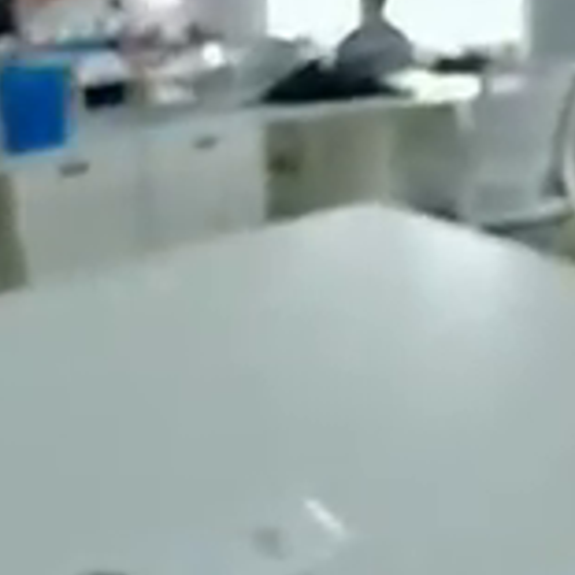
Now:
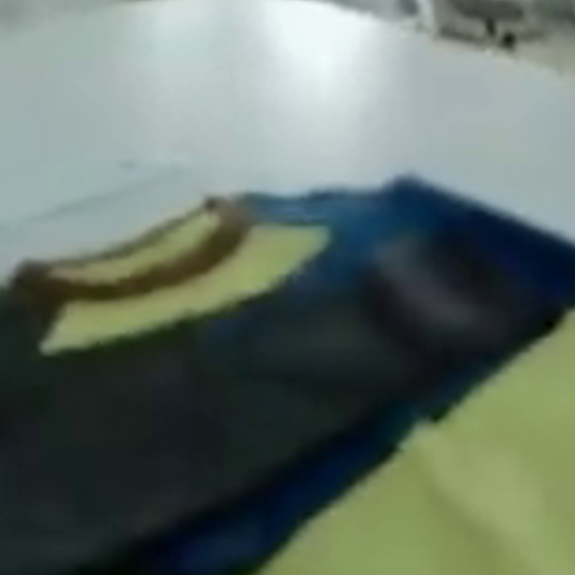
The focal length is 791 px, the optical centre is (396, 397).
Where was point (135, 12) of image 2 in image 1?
[277, 241]
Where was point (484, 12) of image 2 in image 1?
out of view
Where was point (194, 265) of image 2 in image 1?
out of view
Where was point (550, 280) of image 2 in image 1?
out of view
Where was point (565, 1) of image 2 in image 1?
out of view
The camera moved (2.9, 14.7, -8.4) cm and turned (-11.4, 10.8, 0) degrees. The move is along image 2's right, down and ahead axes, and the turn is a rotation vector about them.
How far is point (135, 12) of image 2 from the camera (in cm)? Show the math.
Same point in image 1: (277, 241)
Lens distortion: too large to triangulate
Depth by eye: about 90.8 cm
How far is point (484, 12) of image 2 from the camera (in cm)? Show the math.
Same point in image 1: out of view, so can't triangulate
Depth by eye: about 328.2 cm
